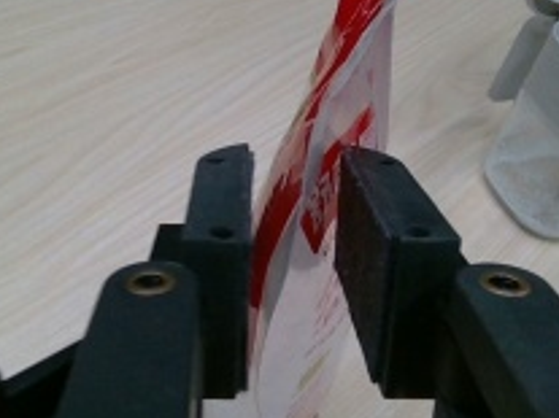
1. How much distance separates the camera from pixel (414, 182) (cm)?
9.8 centimeters.
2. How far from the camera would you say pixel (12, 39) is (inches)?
16.7 inches.
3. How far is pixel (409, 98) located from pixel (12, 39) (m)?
0.295 meters.
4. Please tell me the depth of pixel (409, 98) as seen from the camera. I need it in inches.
16.7 inches.
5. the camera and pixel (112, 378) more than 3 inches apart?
No.
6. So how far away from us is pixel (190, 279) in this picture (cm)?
7.6 centimeters.
